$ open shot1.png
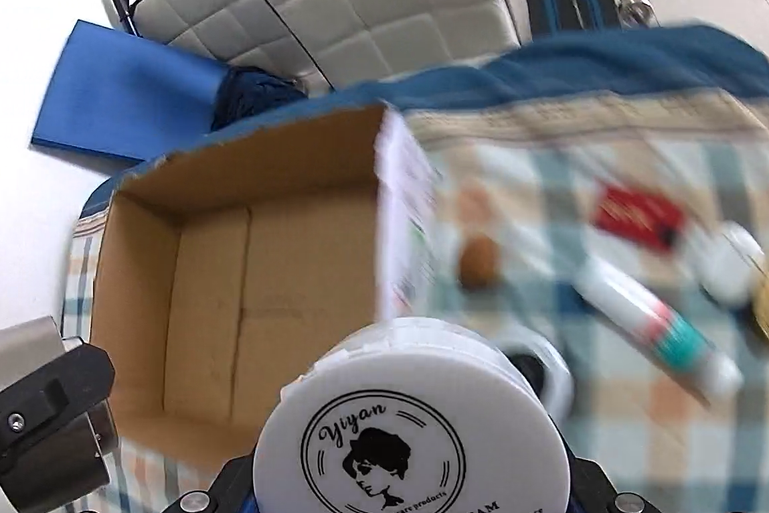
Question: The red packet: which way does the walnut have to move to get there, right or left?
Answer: right

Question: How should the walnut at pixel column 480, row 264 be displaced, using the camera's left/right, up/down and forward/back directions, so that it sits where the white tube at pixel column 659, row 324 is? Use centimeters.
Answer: 10.8 to the right, 4.2 down, 6.2 back

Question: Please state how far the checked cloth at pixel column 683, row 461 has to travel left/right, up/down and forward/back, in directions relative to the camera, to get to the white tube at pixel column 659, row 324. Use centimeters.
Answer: 2.4 to the left, 9.2 up, 0.9 forward

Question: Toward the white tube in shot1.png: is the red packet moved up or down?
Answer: down

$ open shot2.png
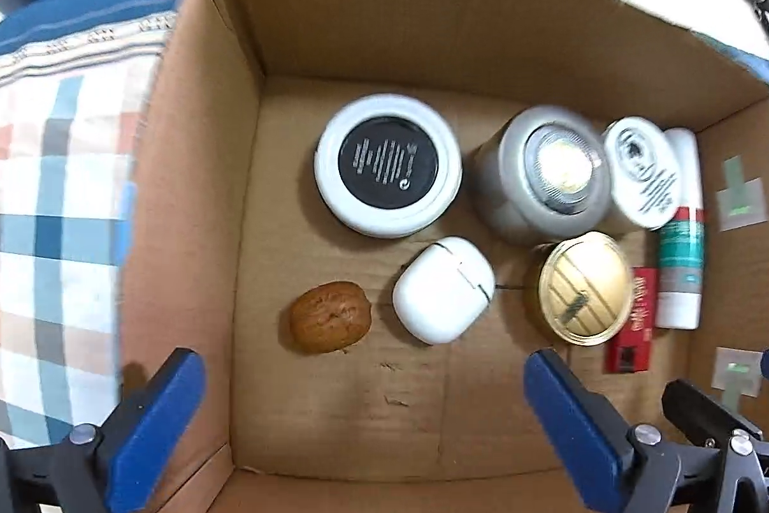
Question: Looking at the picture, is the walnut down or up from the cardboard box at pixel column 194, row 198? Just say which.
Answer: down

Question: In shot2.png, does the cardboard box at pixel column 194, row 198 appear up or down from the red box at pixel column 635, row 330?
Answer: up

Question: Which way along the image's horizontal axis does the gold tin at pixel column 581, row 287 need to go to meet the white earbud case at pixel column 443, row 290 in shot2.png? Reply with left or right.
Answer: left

